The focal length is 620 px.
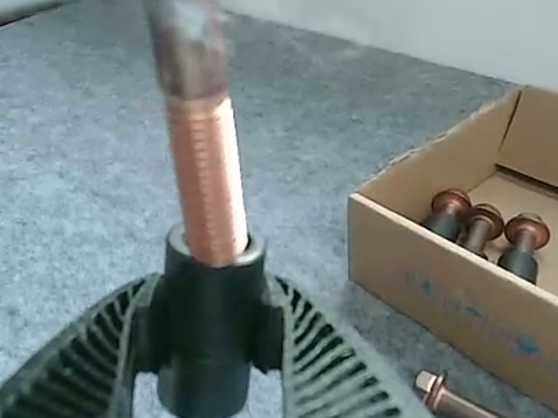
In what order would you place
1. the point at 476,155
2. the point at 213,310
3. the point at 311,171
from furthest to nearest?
1. the point at 311,171
2. the point at 476,155
3. the point at 213,310

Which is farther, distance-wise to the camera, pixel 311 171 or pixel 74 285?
pixel 311 171

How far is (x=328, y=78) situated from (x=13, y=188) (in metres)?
0.257

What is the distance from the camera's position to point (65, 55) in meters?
0.567

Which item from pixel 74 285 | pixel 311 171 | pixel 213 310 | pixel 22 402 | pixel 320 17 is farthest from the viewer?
pixel 320 17

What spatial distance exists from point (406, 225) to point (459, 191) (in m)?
0.086

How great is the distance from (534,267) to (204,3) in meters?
0.256

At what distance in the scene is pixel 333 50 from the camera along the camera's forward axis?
21.54 inches

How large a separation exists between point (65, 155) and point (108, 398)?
35.7cm

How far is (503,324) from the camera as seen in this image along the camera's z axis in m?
0.246

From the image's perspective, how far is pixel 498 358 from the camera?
257mm

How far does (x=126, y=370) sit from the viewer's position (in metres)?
0.097

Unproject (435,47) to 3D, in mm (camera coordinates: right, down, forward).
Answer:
(130, -135, 516)

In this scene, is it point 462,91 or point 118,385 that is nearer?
point 118,385

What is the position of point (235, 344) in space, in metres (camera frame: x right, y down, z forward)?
(-0.008, 0.024, 0.113)

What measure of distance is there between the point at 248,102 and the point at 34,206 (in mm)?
180

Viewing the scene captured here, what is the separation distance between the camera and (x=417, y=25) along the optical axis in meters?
0.516

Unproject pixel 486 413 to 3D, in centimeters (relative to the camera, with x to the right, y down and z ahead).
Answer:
(7.5, 7.4, 23.7)

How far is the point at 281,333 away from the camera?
11.2 cm

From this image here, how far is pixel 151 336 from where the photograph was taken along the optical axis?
112mm

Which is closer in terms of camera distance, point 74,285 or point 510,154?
point 74,285

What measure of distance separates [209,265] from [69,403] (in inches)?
1.17

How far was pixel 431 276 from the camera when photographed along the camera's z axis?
26.5 centimetres
